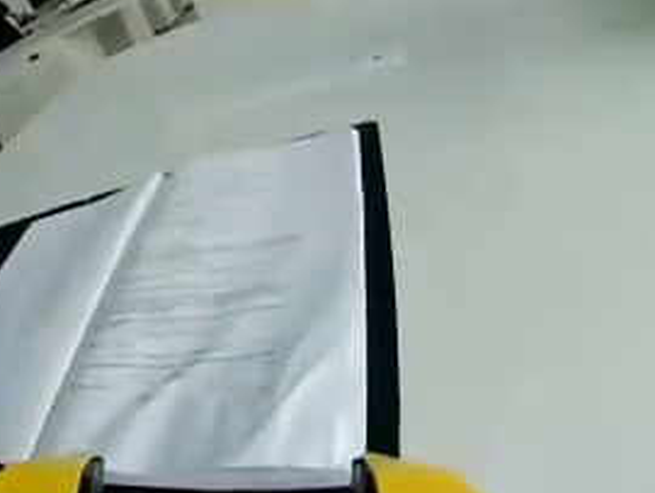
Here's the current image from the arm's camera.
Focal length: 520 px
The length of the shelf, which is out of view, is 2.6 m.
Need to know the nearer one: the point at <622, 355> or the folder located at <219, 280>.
point at <622, 355>
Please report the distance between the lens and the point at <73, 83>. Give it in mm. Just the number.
1021
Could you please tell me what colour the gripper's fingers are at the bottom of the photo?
The gripper's fingers are yellow and black.
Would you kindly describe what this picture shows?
A gripper with yellow and black fingers is at the edge of an open, dark-edged folder holding white pages with faint lines of text, lying on a pale surface.
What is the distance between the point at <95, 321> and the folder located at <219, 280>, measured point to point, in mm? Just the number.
92
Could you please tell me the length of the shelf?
2.6 m
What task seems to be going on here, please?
Possibly handling or closing a folder
